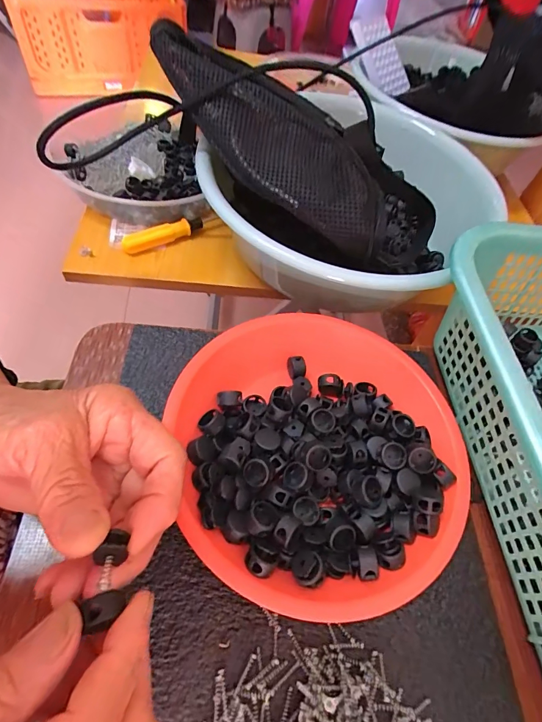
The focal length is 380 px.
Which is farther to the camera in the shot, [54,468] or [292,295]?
[292,295]

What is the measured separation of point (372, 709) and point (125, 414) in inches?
7.68

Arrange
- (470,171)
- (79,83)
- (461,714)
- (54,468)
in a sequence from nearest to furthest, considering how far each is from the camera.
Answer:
(54,468), (461,714), (470,171), (79,83)

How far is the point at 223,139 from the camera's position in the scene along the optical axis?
32.0cm

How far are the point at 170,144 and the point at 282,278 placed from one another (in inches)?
11.39

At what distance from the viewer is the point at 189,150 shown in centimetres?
49.6

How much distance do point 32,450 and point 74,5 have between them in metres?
1.717

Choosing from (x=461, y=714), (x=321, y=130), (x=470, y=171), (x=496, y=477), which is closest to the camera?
(x=461, y=714)

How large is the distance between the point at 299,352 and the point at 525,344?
213 mm

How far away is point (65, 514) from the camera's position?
0.498 ft

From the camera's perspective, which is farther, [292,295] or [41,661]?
[292,295]

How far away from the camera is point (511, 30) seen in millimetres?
388

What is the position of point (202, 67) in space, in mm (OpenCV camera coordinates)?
(-57, -244, 316)

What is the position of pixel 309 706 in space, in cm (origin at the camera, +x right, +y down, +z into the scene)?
(1.9, 16.9, 18.6)

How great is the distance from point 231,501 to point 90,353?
0.541ft

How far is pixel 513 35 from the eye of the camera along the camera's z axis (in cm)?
38.7

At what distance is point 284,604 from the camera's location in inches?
7.73

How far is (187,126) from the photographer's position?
1.582 feet

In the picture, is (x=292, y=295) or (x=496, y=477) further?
(x=292, y=295)

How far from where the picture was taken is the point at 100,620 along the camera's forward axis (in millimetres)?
144

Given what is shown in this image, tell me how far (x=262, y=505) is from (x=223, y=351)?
0.110m

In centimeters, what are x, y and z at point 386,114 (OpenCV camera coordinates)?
(14.4, -30.9, 47.6)

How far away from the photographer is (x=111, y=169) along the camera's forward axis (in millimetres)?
463
